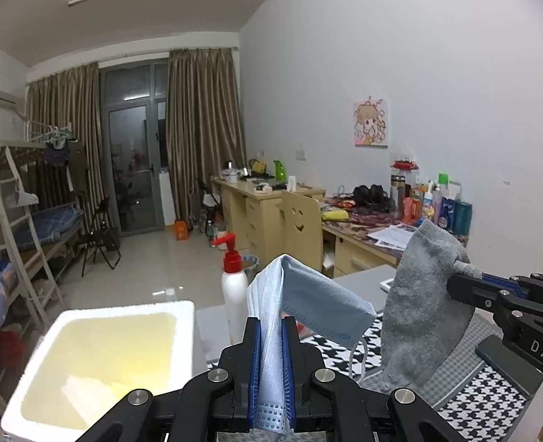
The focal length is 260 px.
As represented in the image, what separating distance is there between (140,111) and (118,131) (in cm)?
44.1

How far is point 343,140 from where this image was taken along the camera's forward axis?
70.08 inches

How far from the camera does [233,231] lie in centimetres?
275.8

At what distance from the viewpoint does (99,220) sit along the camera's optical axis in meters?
2.727

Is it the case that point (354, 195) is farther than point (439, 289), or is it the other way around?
point (354, 195)

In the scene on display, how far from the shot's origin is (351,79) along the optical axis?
5.140 ft

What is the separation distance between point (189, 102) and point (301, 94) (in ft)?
6.358

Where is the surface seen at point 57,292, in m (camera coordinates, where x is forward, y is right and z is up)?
(1.516, -1.741, -0.500)

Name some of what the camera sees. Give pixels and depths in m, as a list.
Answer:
- mask (310, 301): 0.152 m
- box (99, 360): 0.225 m

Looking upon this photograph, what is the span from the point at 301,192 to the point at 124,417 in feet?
6.545

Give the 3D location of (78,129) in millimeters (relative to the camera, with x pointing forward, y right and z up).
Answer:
(2752, -2669, 1396)

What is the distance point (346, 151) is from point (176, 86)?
2.812 m

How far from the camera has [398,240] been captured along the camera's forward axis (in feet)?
2.905

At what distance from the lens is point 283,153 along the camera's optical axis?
8.871 feet

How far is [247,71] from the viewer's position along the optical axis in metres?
3.293

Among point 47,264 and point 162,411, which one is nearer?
point 162,411

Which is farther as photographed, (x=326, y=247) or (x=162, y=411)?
(x=326, y=247)

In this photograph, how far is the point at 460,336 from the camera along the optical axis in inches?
5.61
